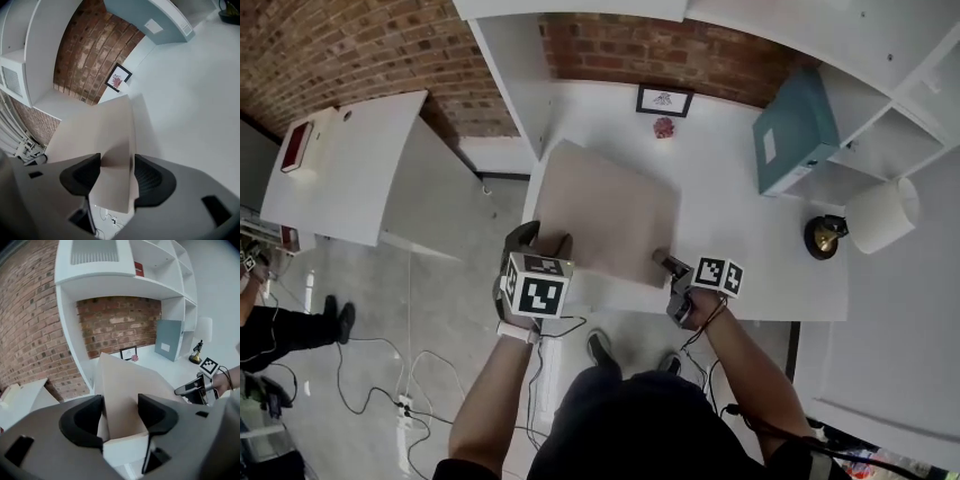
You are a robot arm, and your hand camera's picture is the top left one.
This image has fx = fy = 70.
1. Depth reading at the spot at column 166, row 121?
It's roughly 133 mm from the lens.
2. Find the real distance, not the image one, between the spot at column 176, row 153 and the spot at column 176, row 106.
It comes to 90 mm.
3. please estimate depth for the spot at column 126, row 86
It's roughly 338 mm from the lens.
